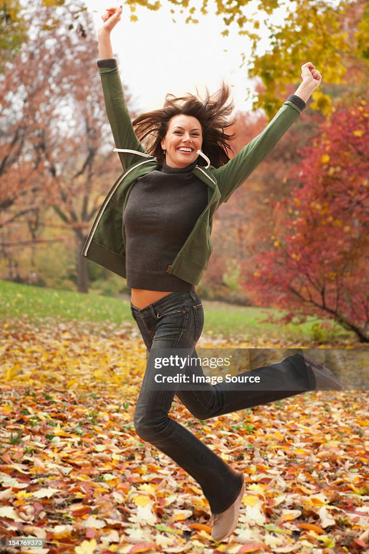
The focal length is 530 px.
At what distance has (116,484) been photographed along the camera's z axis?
3.48m

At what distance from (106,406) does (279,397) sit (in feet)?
9.46

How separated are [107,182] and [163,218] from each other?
18.1 meters

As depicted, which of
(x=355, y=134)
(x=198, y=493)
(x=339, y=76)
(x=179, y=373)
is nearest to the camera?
(x=179, y=373)

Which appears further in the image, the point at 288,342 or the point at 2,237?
the point at 2,237

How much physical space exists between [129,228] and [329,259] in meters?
7.03

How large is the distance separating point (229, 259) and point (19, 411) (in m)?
19.5

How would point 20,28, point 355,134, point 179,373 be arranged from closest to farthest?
point 179,373
point 355,134
point 20,28

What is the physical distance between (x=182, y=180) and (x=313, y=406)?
412 cm

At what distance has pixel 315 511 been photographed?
3.28 metres

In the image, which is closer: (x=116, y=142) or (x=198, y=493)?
(x=116, y=142)

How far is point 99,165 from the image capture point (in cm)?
1923

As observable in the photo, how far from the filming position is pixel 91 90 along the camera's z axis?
698 inches

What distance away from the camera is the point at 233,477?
251 cm

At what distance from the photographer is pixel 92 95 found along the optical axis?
1789 cm

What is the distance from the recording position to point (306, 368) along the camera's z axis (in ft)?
9.10

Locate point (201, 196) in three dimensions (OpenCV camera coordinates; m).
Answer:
(0.08, -0.38, 2.55)

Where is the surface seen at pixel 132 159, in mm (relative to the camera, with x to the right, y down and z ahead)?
(-270, -606, 2748)

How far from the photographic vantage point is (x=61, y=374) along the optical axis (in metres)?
6.50

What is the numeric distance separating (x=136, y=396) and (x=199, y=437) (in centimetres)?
129

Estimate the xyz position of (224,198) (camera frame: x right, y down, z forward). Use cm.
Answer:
(20, -39, 263)

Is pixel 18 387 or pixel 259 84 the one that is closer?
pixel 18 387

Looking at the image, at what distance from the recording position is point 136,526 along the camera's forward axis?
3023mm
